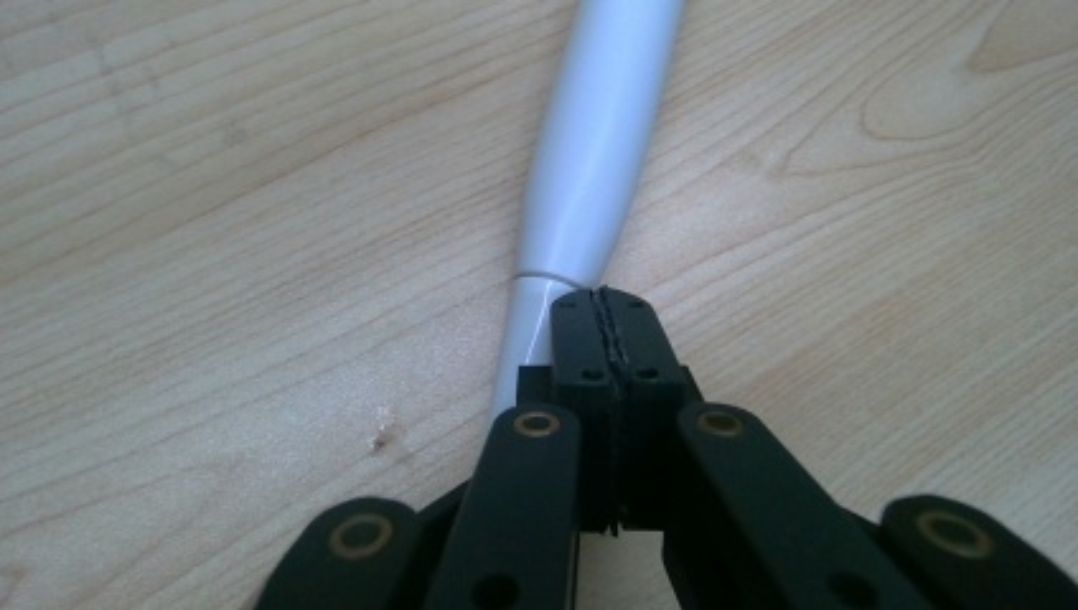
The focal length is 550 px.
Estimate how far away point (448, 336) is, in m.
0.120
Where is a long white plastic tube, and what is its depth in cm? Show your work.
Pixel: (619, 49)
Edge pixels: (527, 189), (624, 218)
Size in pixels = sqrt((624 - 527)**2 + (218 - 189)**2) = 101 px
Real size ~ 2.3 cm
Distance = focal length * real size / size in pixels = 550 * 2.3 / 101 = 12.5 cm
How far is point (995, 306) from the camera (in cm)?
13.5
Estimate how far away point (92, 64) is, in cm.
13.1
